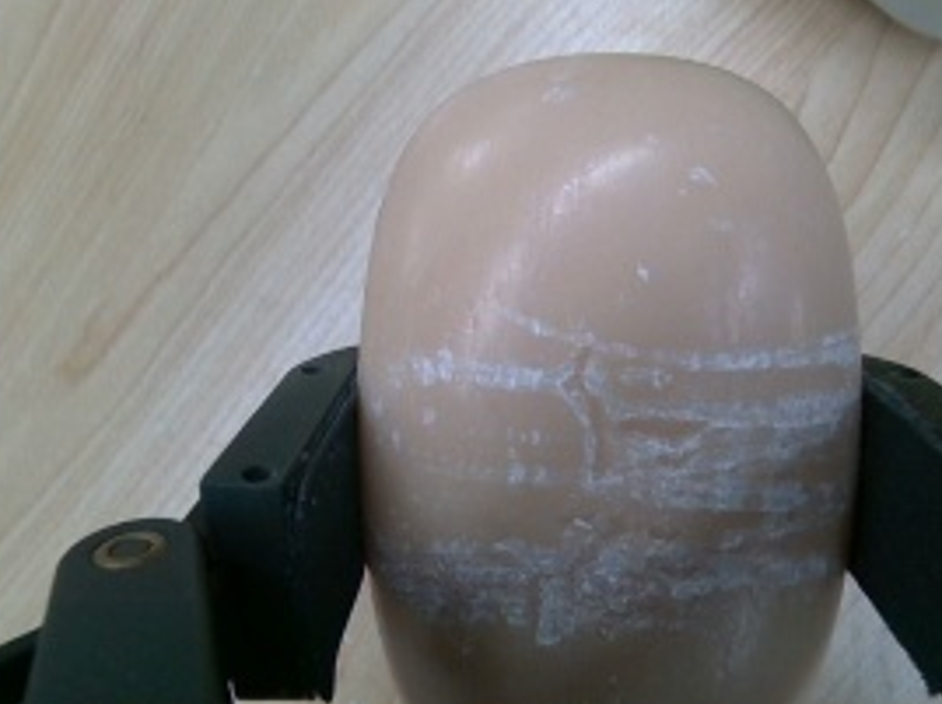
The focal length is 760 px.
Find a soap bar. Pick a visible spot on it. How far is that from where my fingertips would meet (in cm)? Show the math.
Where the fingertips would meet: at (591, 436), depth: about 11.2 cm
Soap bar: at (611, 359), depth: about 7.6 cm
Forward = object depth - fingertip depth = 7.6 - 11.2 = -3.6 cm
Right of the fingertips: about -0.1 cm
Down from the fingertips: about -1.0 cm
Straight-line distance = sqrt(forward^2 + right^2 + down^2) = sqrt((-3.6)^2 + (-0.1)^2 + (-1.0)^2) = 3.7 cm
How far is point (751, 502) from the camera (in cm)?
8.0
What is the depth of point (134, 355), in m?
0.172
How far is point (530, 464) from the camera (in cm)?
7.8
